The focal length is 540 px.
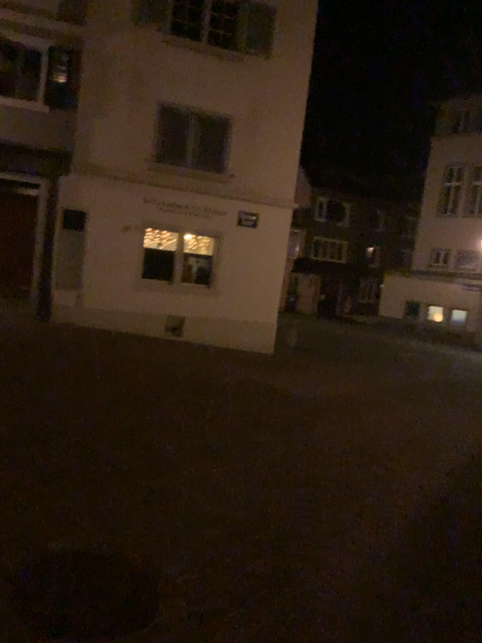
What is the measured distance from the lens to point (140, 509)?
3600mm

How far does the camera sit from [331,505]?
4359 mm

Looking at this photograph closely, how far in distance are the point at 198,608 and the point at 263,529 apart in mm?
1053

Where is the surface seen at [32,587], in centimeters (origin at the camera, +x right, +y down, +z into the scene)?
(-100, 132, 259)

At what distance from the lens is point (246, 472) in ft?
15.3

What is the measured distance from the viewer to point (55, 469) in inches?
156

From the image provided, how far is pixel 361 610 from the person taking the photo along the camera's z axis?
9.80 ft

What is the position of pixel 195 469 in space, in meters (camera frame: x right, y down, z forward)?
(-0.37, 1.30, 4.50)

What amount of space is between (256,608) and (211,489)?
142cm

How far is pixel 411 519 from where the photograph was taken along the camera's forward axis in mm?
4371

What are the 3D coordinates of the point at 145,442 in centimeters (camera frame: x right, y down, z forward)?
(-86, 116, 488)

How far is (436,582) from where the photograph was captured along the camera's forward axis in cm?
341

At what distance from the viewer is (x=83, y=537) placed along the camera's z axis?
3.11 metres

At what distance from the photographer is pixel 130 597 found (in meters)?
2.66
